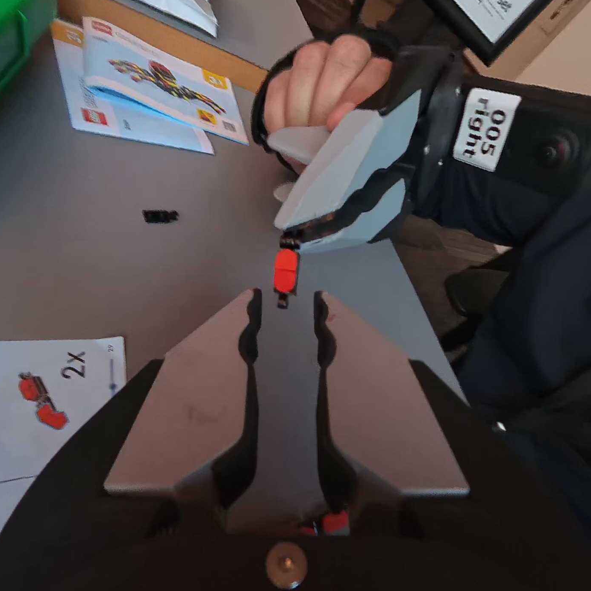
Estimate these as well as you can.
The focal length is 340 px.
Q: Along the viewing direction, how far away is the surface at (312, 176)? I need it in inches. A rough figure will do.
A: 6 inches
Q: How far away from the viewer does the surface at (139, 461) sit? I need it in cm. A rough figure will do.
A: 6 centimeters
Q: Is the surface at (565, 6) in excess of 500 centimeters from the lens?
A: no
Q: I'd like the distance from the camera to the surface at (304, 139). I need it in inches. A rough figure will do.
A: 7 inches
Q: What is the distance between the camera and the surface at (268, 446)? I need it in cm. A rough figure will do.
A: 19 centimeters
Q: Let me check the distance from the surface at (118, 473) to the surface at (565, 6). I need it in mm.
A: 4127 millimeters
